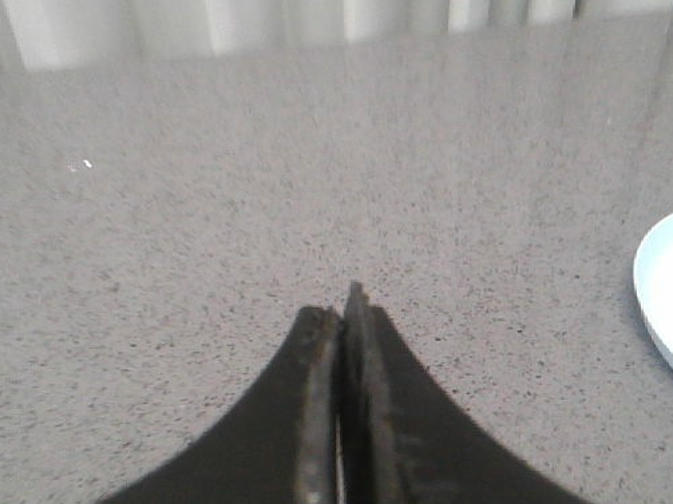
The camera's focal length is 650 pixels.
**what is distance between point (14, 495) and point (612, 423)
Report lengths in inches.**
10.6 in

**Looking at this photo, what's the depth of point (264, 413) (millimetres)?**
82 mm

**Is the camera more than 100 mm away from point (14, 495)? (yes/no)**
yes

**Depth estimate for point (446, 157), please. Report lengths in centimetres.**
48.7 cm

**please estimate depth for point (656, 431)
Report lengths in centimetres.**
30.6 cm

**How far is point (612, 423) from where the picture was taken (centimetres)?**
31.0 cm

